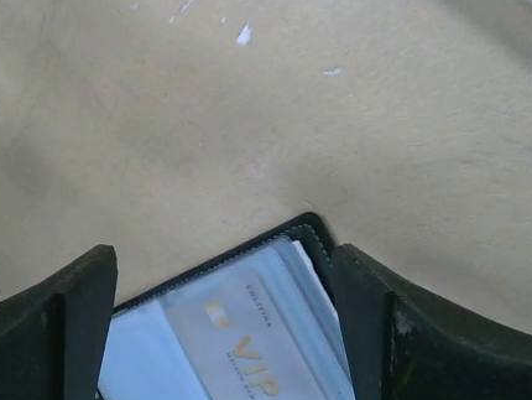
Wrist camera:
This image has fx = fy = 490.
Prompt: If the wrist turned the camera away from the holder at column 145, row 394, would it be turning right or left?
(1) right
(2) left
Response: (1)

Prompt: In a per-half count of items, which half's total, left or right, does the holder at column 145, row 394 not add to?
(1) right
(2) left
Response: (1)

